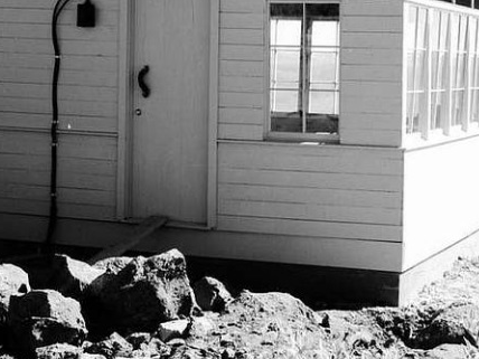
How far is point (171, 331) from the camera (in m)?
9.203
